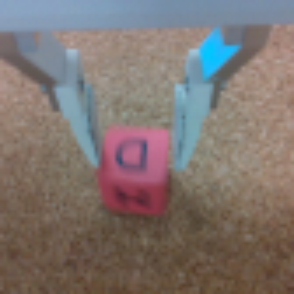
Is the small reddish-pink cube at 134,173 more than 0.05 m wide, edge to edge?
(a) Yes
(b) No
b
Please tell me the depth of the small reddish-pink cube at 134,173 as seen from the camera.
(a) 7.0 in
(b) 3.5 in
a
